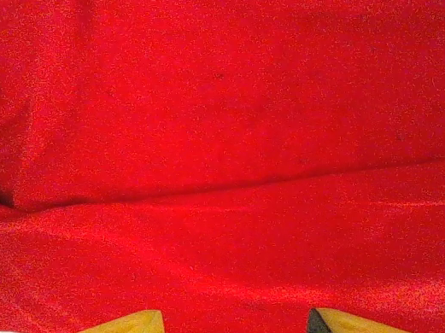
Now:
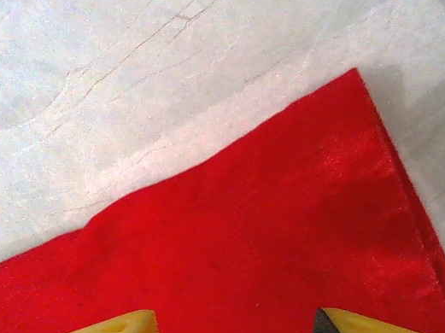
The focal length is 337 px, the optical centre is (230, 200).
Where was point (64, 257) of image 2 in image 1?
out of view
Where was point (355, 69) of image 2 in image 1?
out of view
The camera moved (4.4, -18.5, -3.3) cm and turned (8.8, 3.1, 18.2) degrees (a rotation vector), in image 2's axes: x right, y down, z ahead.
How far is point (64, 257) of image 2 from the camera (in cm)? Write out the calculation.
Same point in image 1: out of view, so can't triangulate
Depth by eye ≈ 15.8 cm
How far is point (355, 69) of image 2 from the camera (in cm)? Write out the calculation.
Same point in image 1: out of view, so can't triangulate
Depth by eye ≈ 10.2 cm
